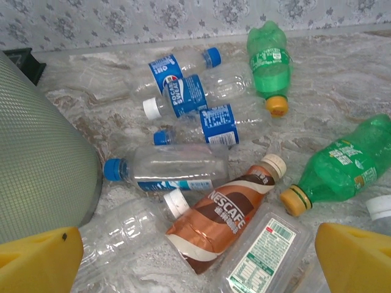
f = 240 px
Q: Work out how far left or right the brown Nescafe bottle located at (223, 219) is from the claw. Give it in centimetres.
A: right by 2.7
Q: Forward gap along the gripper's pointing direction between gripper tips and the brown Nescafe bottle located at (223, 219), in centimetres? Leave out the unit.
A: 11.8
